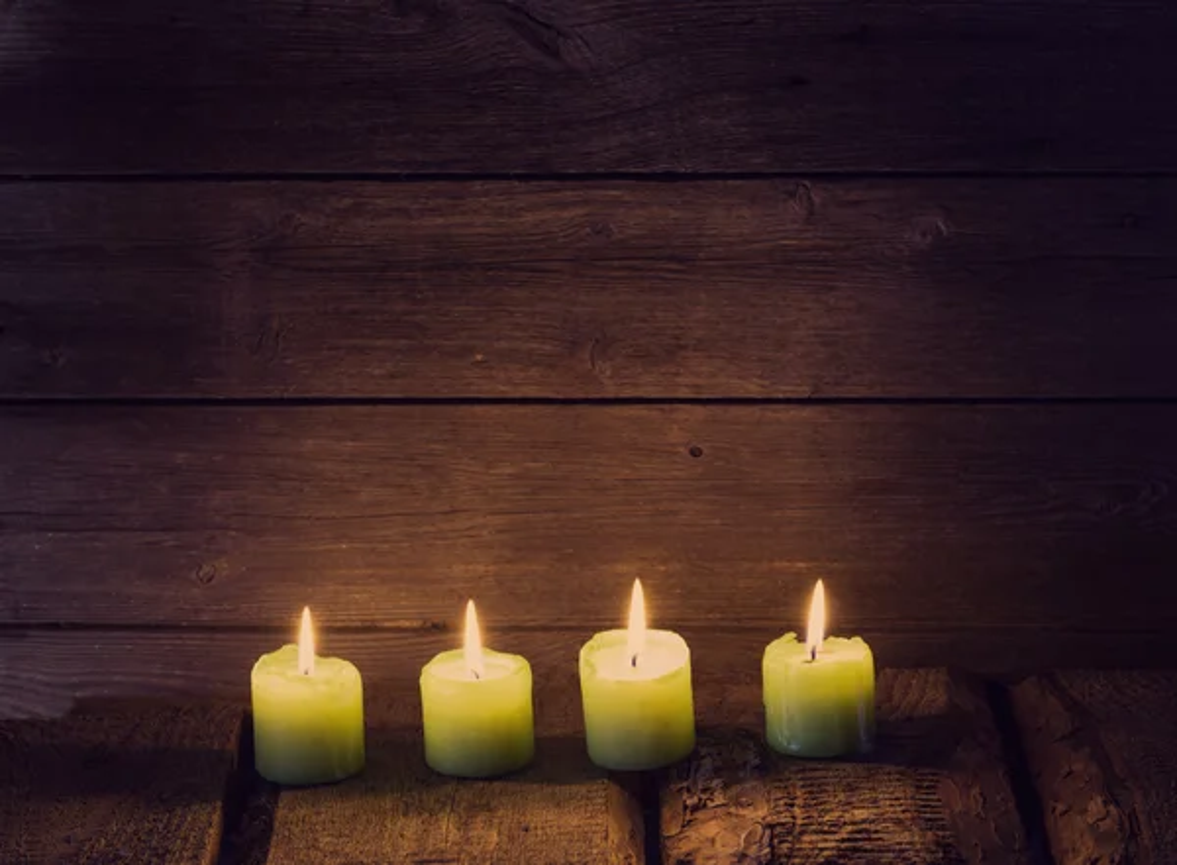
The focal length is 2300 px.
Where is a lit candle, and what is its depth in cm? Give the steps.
Pixel: (636, 695)
Endpoints: (634, 581), (640, 767)
Size in the image = √((640 - 634)² + (767 - 581)²) = 186 px
Physical size ≈ 8.2 cm
Depth = focal length × physical size / size in the image = 2300 × 8.2 / 186 = 101.4 cm
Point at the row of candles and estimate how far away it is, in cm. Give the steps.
Pixel: (611, 705)
Endpoints: (257, 716), (869, 687)
Size in the image = √((869 - 257)² + (716 - 687)²) = 613 px
Physical size ≈ 26.9 cm
Depth = focal length × physical size / size in the image = 2300 × 26.9 / 613 = 100.9 cm
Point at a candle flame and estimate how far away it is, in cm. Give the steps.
Pixel: (636, 624)
Endpoints: (634, 665), (638, 581)
Size in the image = √((638 - 634)² + (665 - 581)²) = 84 px
Physical size ≈ 3.8 cm
Depth = focal length × physical size / size in the image = 2300 × 3.8 / 84 = 104.0 cm
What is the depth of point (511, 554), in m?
1.106
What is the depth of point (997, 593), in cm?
110.6
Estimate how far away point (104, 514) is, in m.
1.105
